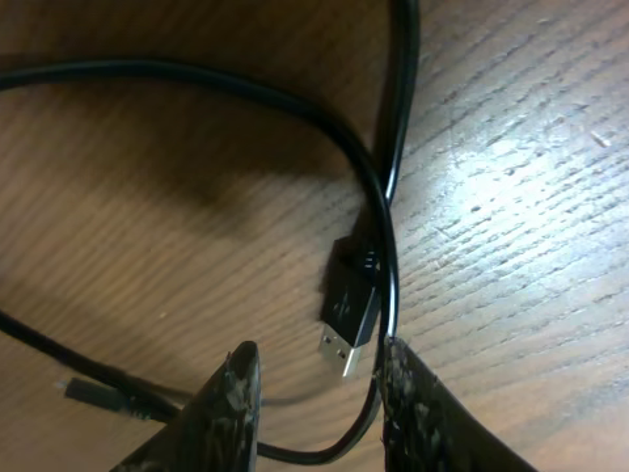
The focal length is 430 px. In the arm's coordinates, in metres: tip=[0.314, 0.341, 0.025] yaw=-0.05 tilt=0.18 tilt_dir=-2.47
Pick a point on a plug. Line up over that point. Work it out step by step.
Plug: at (351, 306)
Where the gripper would land: (327, 312)
Error right in the picture ≈ 0.006 m
Error up in the picture ≈ 0.004 m
Picture right, in the arm's axes = (cos(yaw), sin(yaw)) = (cos(-0.05), sin(-0.05)) = (0.999, -0.050)
Picture up, in the arm's axes = (-sin(yaw), cos(yaw)) = (0.050, 0.999)
Move = error right * picture right + error up * picture up = 0.006 * (0.999, -0.050) + 0.004 * (0.050, 0.999) = (0.006, 0.004) m
Target = tip + move = (0.314, 0.341) + (0.006, 0.004) = (0.320, 0.345) m
Length of the move = sqrt(0.006^2 + 0.004^2) = 0.007 m
Already lined up (within 0.02 m)? 0.007 < 0.02, so yes
